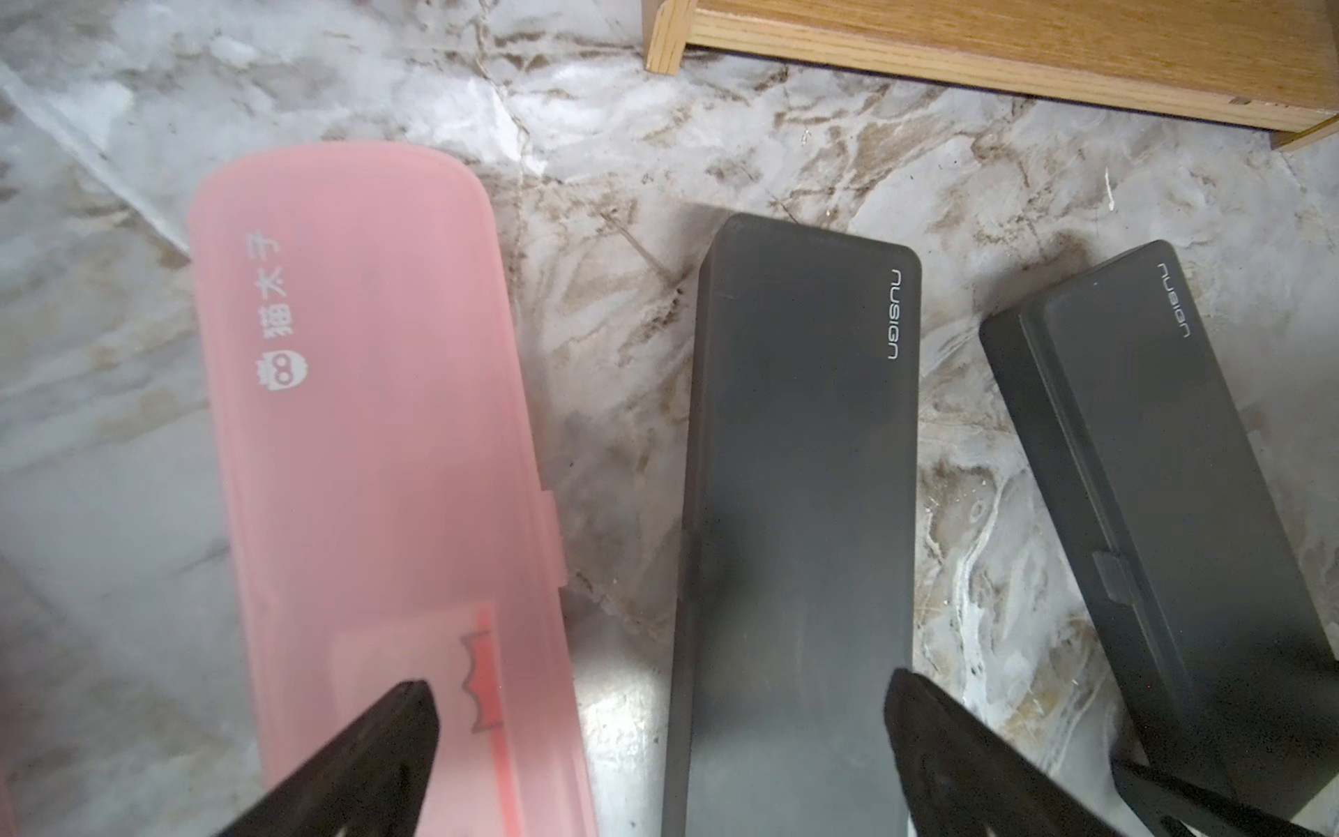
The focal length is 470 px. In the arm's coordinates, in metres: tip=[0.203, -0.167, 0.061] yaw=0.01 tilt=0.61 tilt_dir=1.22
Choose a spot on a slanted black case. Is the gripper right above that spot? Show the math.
Slanted black case: pixel (1174, 470)
Spot straight below the gripper: (622, 625)
Gap right in the picture ≈ 0.189 m
Gap up in the picture ≈ 0.044 m
Picture right, in the arm's axes = (cos(yaw), sin(yaw)) = (cos(0.01), sin(0.01)) = (1.000, 0.010)
Picture up, in the arm's axes = (-sin(yaw), cos(yaw)) = (-0.010, 1.000)
Move = gap right × picture right + gap up × picture up = 0.189 × (1.000, 0.010) + 0.044 × (-0.010, 1.000) = (0.189, 0.046) m
Goal = tip + move = (0.203, -0.167) + (0.189, 0.046) = (0.392, -0.121) m
Length of the move = √(0.189² + 0.046²) = 0.195 m
Lined up (within 0.02 m)? 0.195 ≥ 0.02, so no
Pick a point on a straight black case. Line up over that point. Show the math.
Straight black case: pixel (796, 508)
Spot straight below the gripper: (622, 625)
Gap right in the picture ≈ 0.046 m
Gap up in the picture ≈ 0.034 m
Picture right, in the arm's axes = (cos(yaw), sin(yaw)) = (cos(0.01), sin(0.01)) = (1.000, 0.010)
Picture up, in the arm's axes = (-sin(yaw), cos(yaw)) = (-0.010, 1.000)
Move = gap right × picture right + gap up × picture up = 0.046 × (1.000, 0.010) + 0.034 × (-0.010, 1.000) = (0.046, 0.034) m
Goal = tip + move = (0.203, -0.167) + (0.046, 0.034) = (0.249, -0.133) m
Length of the move = √(0.046² + 0.034²) = 0.057 m
Already lined up (within 0.02 m)? 0.057 ≥ 0.02, so no
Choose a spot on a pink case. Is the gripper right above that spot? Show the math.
Pink case: pixel (376, 470)
Spot straight below the gripper: (622, 625)
Gap right in the picture ≈ -0.065 m
Gap up in the picture ≈ 0.045 m
Picture right, in the arm's axes = (cos(yaw), sin(yaw)) = (cos(0.01), sin(0.01)) = (1.000, 0.010)
Picture up, in the arm's axes = (-sin(yaw), cos(yaw)) = (-0.010, 1.000)
Move = gap right × picture right + gap up × picture up = -0.065 × (1.000, 0.010) + 0.045 × (-0.010, 1.000) = (-0.065, 0.044) m
Goal = tip + move = (0.203, -0.167) + (-0.065, 0.044) = (0.138, -0.123) m
Length of the move = √((-0.065)² + 0.044²) = 0.078 m
Lined up (within 0.02 m)? 0.078 ≥ 0.02, so no
